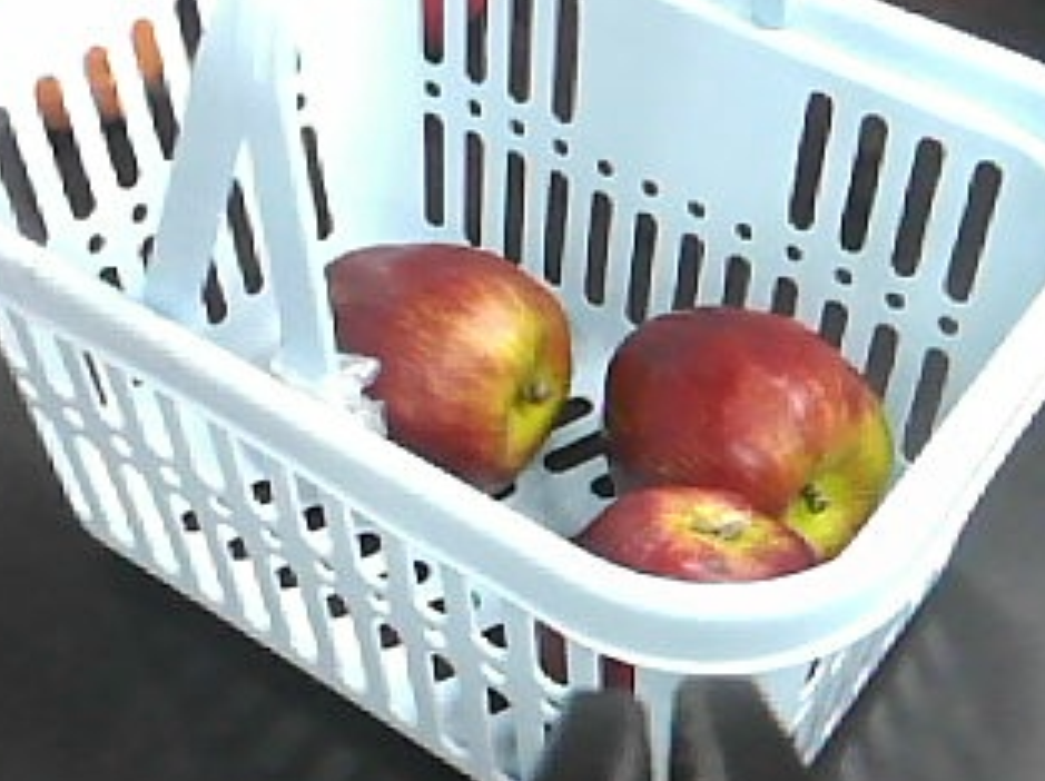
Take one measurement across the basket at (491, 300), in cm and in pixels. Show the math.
Actual size ≈ 25.6 cm
Endpoints: (120, 552), (914, 15)
Size in the image = √((914 − 120)² + (552 − 15)²) = 959 px
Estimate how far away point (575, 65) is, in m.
0.507
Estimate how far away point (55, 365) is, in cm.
39.6
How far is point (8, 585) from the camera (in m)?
0.469
